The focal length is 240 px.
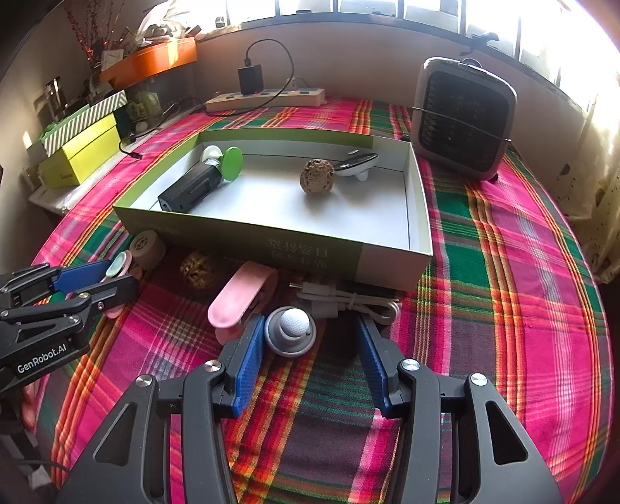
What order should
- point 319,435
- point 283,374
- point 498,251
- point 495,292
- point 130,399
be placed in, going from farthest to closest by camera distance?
point 498,251, point 495,292, point 283,374, point 319,435, point 130,399

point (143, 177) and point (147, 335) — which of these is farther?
point (143, 177)

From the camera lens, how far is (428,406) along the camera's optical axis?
0.06 metres

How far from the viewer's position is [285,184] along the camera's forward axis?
209 millimetres

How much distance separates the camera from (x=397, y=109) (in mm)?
396

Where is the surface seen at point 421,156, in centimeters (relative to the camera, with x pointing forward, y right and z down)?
(24.6, 13.6, -12.4)

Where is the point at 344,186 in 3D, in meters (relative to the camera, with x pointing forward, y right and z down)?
(0.203, 0.032, -0.065)

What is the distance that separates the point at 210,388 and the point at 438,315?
128 millimetres

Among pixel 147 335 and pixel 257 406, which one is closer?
pixel 257 406

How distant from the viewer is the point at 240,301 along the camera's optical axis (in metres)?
0.11

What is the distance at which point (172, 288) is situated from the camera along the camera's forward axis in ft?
0.47

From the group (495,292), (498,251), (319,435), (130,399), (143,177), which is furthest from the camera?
(143,177)

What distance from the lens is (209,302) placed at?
5.41 inches

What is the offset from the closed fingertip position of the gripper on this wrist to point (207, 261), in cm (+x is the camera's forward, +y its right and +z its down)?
(0.1, -5.9, -3.6)

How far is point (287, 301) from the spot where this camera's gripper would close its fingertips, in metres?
0.02

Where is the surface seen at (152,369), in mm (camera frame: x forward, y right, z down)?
(108, -93, 65)

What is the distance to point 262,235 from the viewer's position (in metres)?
0.13

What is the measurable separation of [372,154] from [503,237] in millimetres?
145

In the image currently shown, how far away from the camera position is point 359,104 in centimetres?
40.5

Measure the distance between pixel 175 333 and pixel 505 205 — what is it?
32.7 cm

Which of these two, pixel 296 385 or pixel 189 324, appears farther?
pixel 189 324

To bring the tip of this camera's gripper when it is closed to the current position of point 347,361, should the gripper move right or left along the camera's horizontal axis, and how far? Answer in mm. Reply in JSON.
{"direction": "right", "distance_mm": 19}

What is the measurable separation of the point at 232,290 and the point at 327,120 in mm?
325

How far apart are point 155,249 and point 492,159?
329 mm

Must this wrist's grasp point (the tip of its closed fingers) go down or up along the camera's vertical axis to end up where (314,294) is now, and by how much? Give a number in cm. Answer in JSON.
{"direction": "up", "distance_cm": 1.8}

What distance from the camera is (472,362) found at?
0.10 metres

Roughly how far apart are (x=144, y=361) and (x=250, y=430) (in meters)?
0.08
